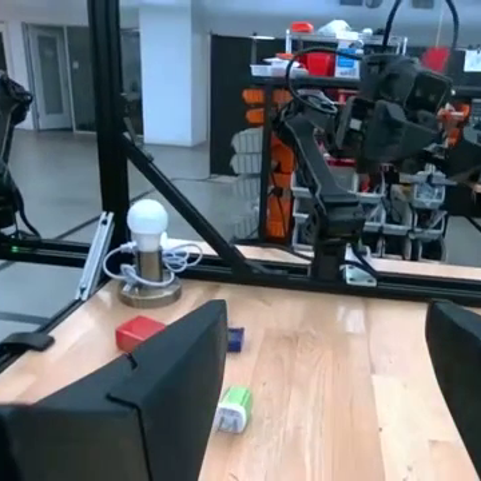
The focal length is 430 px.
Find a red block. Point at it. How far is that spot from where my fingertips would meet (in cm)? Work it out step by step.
Where the fingertips would meet: pixel (326, 316), depth ≈ 10.9 cm
Red block: pixel (140, 322), depth ≈ 54.6 cm
Ahead = object depth − fingertip depth = 54.6 − 10.9 = 43.7 cm
Right of the fingertips ≈ -19.2 cm
Down from the fingertips ≈ 8.3 cm
Distance = √(ahead² + right² + down²) = √(43.7² + (-19.2)² + 8.3²) = 48.4 cm
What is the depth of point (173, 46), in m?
5.061
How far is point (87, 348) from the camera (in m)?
0.535
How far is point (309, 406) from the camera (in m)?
0.458
